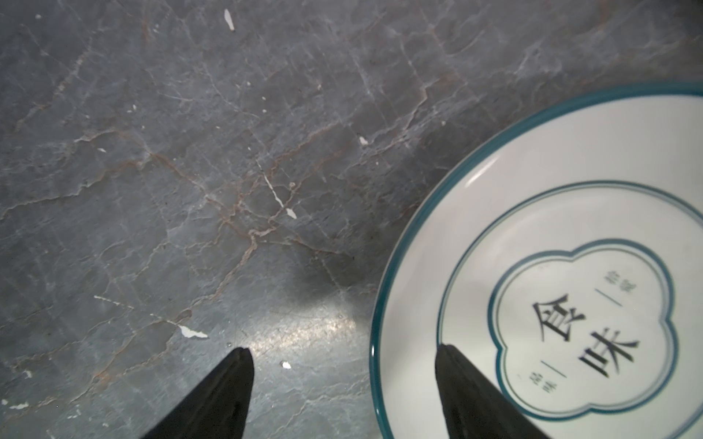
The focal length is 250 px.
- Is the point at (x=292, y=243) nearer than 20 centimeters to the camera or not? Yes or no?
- Yes
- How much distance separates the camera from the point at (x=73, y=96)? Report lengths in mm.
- About 124 millimeters.
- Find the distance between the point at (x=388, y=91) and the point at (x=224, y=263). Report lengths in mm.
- They're about 114 millimeters apart.
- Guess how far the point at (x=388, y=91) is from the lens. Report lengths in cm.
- Looks like 11.3 centimeters.
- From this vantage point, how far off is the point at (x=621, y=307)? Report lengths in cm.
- 11.2 centimeters, roughly.
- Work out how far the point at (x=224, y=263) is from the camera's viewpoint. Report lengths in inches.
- Around 5.1 inches.
